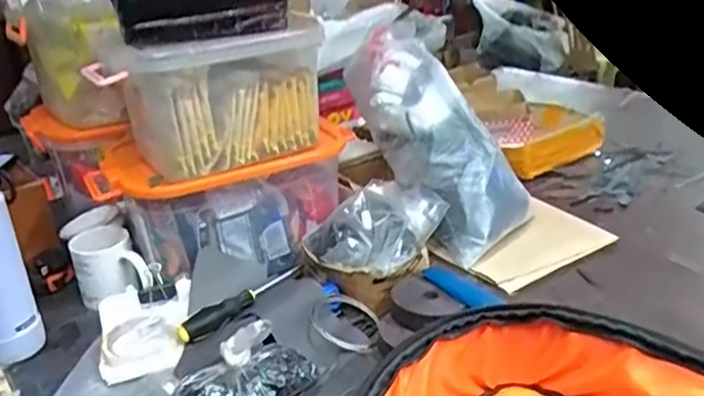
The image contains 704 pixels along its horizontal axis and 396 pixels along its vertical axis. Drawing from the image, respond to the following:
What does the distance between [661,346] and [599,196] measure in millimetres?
504

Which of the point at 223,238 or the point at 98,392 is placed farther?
the point at 223,238

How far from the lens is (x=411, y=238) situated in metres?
0.854

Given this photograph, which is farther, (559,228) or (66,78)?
(66,78)

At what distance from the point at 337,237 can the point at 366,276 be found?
68 mm

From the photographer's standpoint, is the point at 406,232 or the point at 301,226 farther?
the point at 301,226

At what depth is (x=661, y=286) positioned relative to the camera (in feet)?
2.828

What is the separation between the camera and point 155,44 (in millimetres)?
764

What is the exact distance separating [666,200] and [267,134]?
0.670 metres

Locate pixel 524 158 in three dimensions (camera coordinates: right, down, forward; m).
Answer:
(0.303, -0.069, 1.127)

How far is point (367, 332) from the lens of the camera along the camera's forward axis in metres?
0.825

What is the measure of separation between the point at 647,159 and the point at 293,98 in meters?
0.719

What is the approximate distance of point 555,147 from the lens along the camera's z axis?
1167mm

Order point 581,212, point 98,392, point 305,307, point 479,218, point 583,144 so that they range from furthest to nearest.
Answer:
point 583,144, point 581,212, point 479,218, point 305,307, point 98,392

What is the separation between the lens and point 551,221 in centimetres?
97.0

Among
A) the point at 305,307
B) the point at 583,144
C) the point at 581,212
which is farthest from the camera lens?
the point at 583,144

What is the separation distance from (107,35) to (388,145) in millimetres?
458

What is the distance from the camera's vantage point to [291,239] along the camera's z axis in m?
0.955

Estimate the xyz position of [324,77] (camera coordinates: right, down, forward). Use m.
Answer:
(-0.047, -0.211, 1.122)

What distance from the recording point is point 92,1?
875 mm

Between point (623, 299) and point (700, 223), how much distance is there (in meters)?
0.272

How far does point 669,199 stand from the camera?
1066 mm

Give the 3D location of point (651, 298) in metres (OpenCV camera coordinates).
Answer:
(0.389, 0.131, 0.836)
